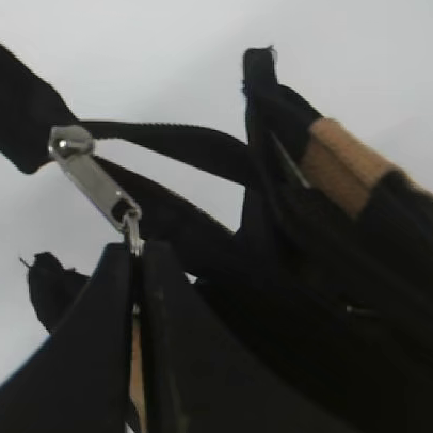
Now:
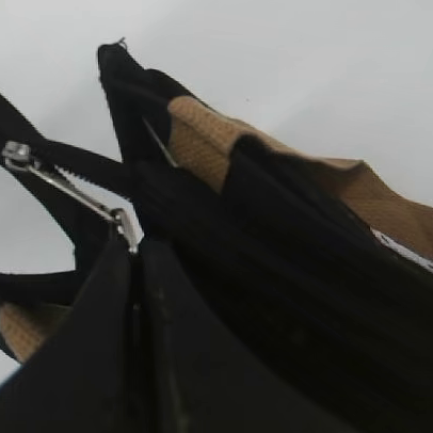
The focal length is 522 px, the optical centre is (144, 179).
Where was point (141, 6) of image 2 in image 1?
[209, 30]
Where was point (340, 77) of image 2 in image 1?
[428, 110]
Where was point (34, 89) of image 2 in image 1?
[96, 108]
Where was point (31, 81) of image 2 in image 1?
[93, 100]
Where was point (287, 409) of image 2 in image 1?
on the gripper
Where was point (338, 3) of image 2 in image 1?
[423, 35]
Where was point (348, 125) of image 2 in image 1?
out of view
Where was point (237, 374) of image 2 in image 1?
on the gripper
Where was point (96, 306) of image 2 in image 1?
on the gripper
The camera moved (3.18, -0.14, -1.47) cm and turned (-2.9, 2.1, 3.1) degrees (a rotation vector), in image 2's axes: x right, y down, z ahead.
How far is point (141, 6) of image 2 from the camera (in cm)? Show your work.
In image 1: (209, 30)
Lens distortion: small
Corrected for the turn = (209, 30) rotated by (2.9, -2.1, -3.1) degrees = (182, -1)
Disparity in x = 182 − 141 = 41 px
Pixels from centre = 182 − 144 = 38 px
Depth = (focal length × move right − pixels from centre × move ahead) / disparity = (522 × 3.18 − 38 × (-1.47)) / 41 = (1659.96 − (-55.86)) / 41 = 1715.82 / 41 = 41.8 cm
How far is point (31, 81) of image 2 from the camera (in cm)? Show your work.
In image 1: (93, 100)
Lens distortion: small
Corrected for the turn = (93, 100) rotated by (2.9, -2.1, -3.1) degrees = (68, 76)
Disparity in x = 68 − 31 = 37 px
Pixels from centre = 68 − 144 = -76 px
Depth = (focal length × move right − pixels from centre × move ahead) / disparity = (522 × 3.18 − (-76) × (-1.47)) / 37 = (1659.96 − 111.72) / 37 = 1548.24 / 37 = 41.8 cm
